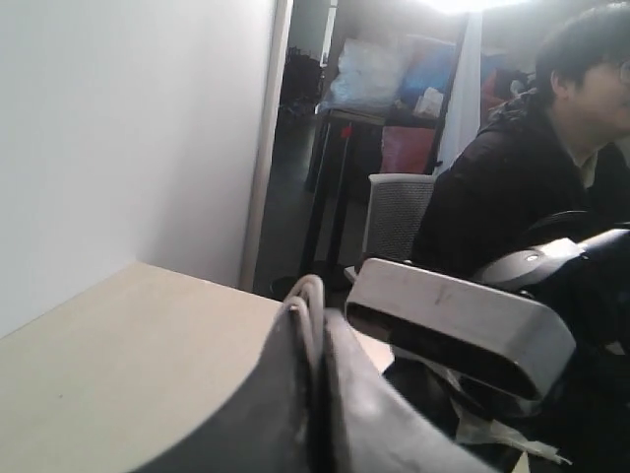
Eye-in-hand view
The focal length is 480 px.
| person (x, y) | x=532, y=188 |
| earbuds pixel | No earbuds in this image |
